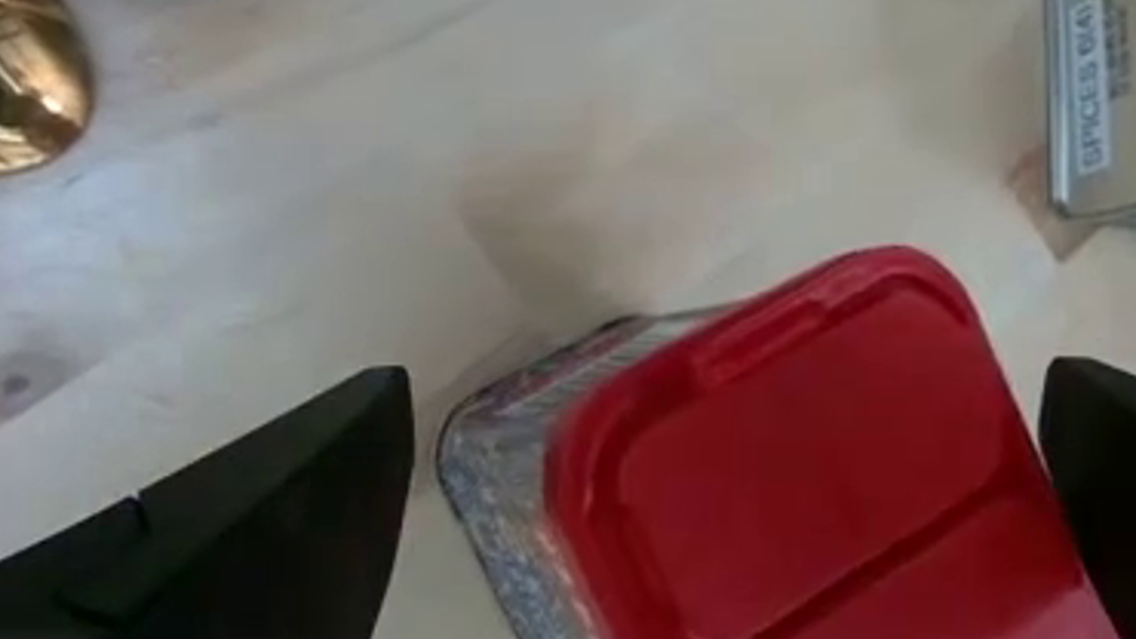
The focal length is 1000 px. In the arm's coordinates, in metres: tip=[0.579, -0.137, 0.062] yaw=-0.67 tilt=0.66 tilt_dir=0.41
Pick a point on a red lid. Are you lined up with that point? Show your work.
Red lid: at (845, 533)
Where the gripper would land if it went straight down: (752, 421)
Offset right in the picture ≈ 0.001 m
Offset up in the picture ≈ -0.011 m
Picture right, in the arm's axes = (cos(yaw), sin(yaw)) = (cos(-0.67), sin(-0.67)) = (0.784, -0.621)
Picture up, in the arm's axes = (-sin(yaw), cos(yaw)) = (0.621, 0.784)
Move = offset right * picture right + offset up * picture up = 0.001 * (0.784, -0.621) + (-0.011) * (0.621, 0.784) = (-0.006, -0.009) m
New position = tip + move = (0.579, -0.137) + (-0.006, -0.009) = (0.573, -0.146) m
Distance to move = sqrt((-0.006)^2 + (-0.009)^2) = 0.011 m
Lined up (within 0.02 m)? 0.011 < 0.02, so yes
